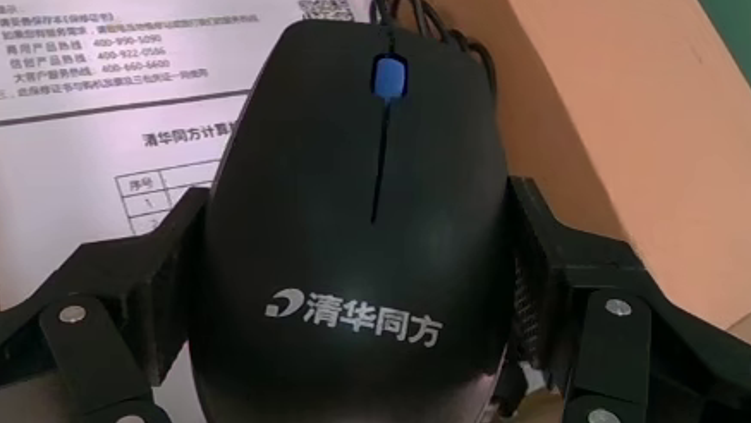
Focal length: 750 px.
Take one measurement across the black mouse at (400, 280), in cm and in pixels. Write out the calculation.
Actual size ≈ 5.8 cm
Edges: (202, 248), (512, 299)
Size in pixels = sqrt((512 - 202)^2 + (299 - 248)^2) = 314 px
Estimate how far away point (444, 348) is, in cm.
12.5
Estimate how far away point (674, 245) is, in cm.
25.5
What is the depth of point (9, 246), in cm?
20.9
